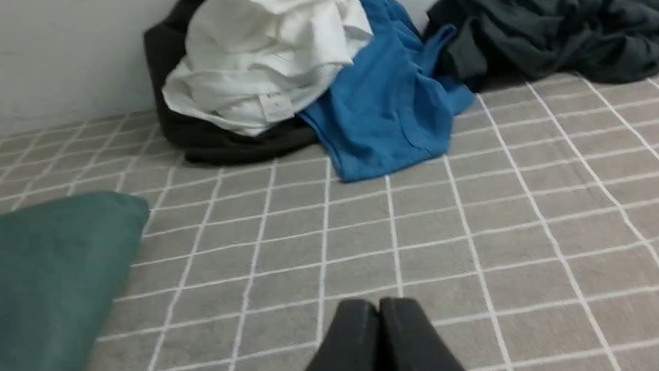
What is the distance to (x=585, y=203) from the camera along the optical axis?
449mm

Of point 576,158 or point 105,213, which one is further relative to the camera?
point 576,158

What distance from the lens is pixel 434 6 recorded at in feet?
2.195

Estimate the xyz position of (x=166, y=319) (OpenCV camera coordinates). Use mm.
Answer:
(-101, 82, 429)

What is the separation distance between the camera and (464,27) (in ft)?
2.020

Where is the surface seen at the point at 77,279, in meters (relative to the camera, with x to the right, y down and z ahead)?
(-0.146, 0.055, 0.407)

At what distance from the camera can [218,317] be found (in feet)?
1.376

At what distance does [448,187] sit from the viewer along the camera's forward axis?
502 mm

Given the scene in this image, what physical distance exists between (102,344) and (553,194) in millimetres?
307

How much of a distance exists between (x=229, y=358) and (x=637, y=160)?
12.42 inches

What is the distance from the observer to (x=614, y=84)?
60.7cm

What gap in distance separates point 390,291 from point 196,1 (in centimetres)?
43.4

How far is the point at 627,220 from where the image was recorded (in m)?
0.422

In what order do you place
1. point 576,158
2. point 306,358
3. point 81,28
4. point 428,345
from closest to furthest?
point 428,345 → point 306,358 → point 576,158 → point 81,28

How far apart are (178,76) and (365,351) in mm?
576

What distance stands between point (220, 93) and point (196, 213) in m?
0.122

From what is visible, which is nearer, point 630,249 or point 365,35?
point 630,249

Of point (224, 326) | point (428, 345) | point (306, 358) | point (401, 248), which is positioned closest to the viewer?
point (428, 345)

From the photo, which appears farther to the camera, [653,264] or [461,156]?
[461,156]

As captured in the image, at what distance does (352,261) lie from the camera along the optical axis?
0.444 metres

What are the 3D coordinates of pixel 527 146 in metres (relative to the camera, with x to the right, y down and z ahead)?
(0.157, -0.031, 0.536)

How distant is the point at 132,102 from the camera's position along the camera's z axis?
2.643 feet

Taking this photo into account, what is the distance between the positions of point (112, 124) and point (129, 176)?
0.527ft
